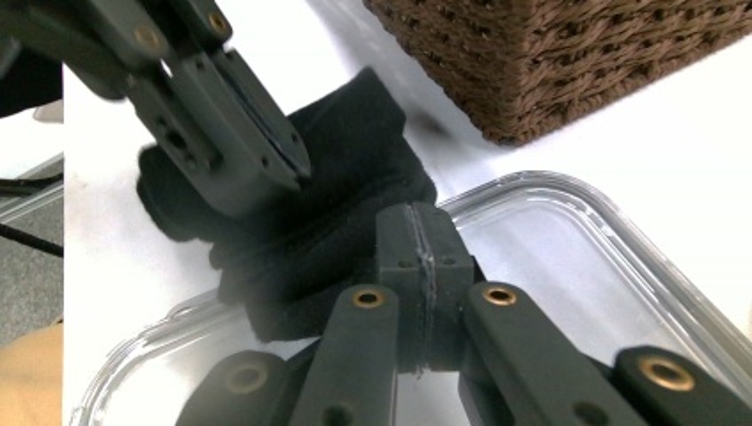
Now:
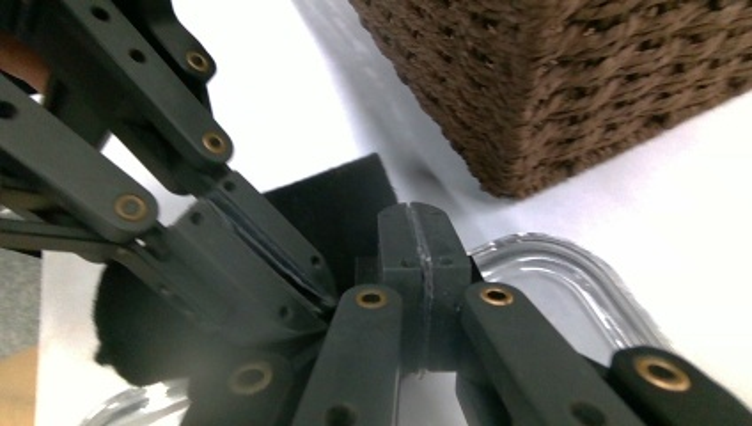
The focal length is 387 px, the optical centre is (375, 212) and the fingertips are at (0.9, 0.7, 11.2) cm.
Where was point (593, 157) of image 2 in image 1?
[584, 104]
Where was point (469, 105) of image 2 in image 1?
[470, 55]
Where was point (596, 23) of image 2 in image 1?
out of view
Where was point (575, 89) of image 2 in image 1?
[566, 27]
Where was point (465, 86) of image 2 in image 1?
[466, 34]
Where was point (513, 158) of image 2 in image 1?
[513, 95]
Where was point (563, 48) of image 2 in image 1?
out of view
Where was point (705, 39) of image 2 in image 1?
out of view
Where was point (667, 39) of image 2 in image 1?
out of view
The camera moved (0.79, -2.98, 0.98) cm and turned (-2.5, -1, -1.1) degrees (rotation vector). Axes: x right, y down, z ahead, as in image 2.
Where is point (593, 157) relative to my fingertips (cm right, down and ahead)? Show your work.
Match in image 1: (584, 104)
Lens distortion: small
Corrected for the turn = (584, 104) rotated by (2.5, 1, 1.1) degrees = (598, 89)
Shift in y = 89 - 157 = -68 px
Pixels from centre = 89 - 212 = -123 px
Depth = (focal length * move down - pixels from centre * move ahead) / shift = (387 * (-2.98) - (-123) * 0.98) / (-68) = (-1153.26 - (-120.54)) / (-68) = -1032.72 / (-68) = 15.2 cm
Right of the camera = (x - centre x) * depth / focal length = (593 - 375) * 15.2 / 387 = 8.6 cm
Down from the camera = (y - centre y) * depth / focal length = (157 - 212) * 15.2 / 387 = -2.2 cm
From the fingertips = (right, down, depth) - fingertips = (8.6, -2.2, 15.2) - (0.9, 0.7, 11.2) = (7.7, -2.9, 4.0) cm
Between the fingers? no
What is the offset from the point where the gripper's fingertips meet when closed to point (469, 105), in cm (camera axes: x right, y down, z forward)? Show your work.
Match in image 1: (470, 55)
Lens distortion: small
Corrected for the turn = (470, 55) rotated by (2.5, 1, 1.1) degrees = (482, 36)
Shift in y = 36 - 105 = -69 px
Pixels from centre = 36 - 212 = -176 px
Depth = (focal length * move down - pixels from centre * move ahead) / shift = (387 * (-2.98) - (-176) * 0.98) / (-69) = (-1153.26 - (-172.48)) / (-69) = -980.78 / (-69) = 14.2 cm
Right of the camera = (x - centre x) * depth / focal length = (469 - 375) * 14.2 / 387 = 3.4 cm
Down from the camera = (y - centre y) * depth / focal length = (105 - 212) * 14.2 / 387 = -3.9 cm
From the fingertips = (right, down, depth) - fingertips = (3.4, -3.9, 14.2) - (0.9, 0.7, 11.2) = (2.5, -4.6, 3.0) cm
Between the fingers? no
